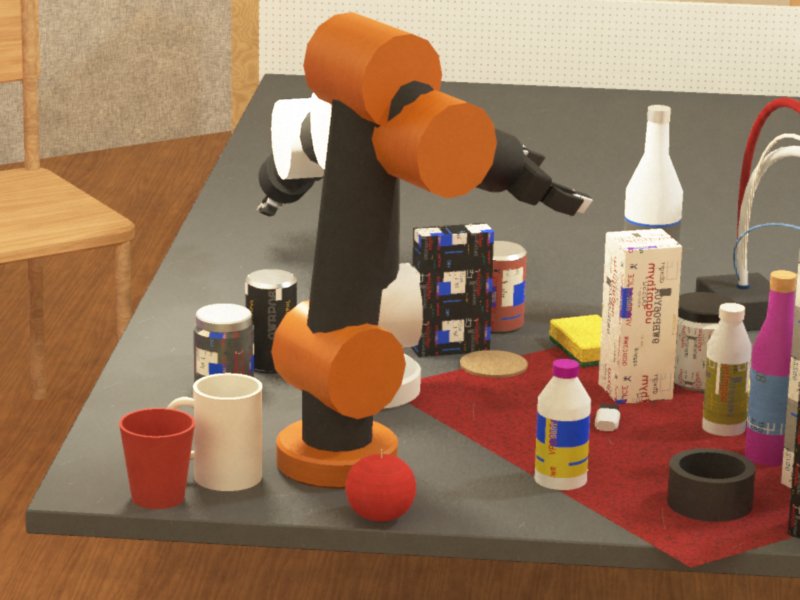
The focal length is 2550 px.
closer to viewer the coaster at (493, 364) vs the cup at (157, 455) = cup
the jar at (223, 341) depth from viewpoint (feet) = 10.4
pixel (496, 82) farther than pixel (649, 560) by (feet) = 6.0
true distance the jar at (223, 341) to the cup at (157, 455) (feet) = 1.2
pixel (610, 422) depth from viewpoint (feet) = 10.2
